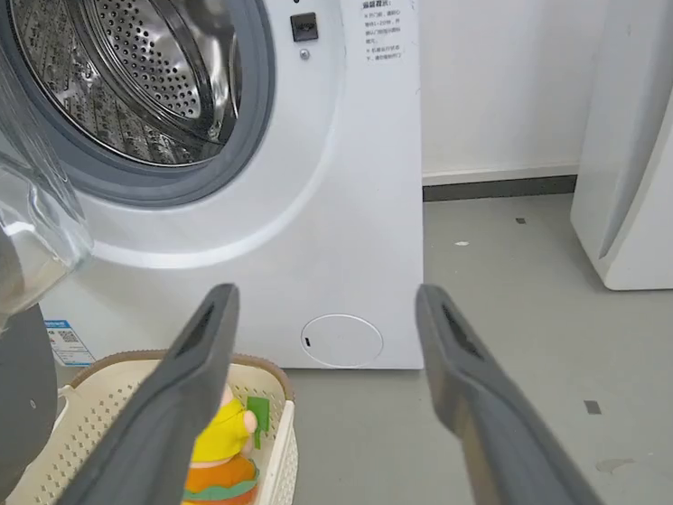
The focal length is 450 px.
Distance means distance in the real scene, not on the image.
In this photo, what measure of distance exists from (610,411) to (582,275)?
10.90 inches

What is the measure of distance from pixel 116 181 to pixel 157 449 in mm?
525

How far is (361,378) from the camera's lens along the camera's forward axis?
0.66 meters

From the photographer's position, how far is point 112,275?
57.6cm

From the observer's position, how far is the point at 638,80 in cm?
58.1

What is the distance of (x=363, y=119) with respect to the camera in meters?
0.42

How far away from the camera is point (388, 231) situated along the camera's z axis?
49.2 cm

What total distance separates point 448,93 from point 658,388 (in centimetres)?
61.4

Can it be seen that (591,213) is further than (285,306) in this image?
Yes

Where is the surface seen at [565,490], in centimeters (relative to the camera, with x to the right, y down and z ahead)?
(3.3, 3.5, 6.4)

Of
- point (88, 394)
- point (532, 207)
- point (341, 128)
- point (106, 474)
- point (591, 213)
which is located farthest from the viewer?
point (532, 207)

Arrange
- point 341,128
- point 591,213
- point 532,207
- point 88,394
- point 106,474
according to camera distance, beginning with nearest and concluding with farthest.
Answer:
point 106,474 < point 341,128 < point 88,394 < point 591,213 < point 532,207

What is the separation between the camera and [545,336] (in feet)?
2.26

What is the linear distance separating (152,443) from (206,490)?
48.7 centimetres

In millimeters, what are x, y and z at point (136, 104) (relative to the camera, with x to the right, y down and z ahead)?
(-361, -268, 796)

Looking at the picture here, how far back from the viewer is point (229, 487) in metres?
0.48

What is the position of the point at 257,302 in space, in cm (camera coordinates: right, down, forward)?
(-10.4, 6.4, 57.6)

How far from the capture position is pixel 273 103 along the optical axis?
0.44 metres

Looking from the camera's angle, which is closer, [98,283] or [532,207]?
[98,283]

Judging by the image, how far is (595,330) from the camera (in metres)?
0.68

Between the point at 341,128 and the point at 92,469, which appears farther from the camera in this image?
the point at 341,128

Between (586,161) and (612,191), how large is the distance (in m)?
0.11

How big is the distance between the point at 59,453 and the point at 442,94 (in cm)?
86.0
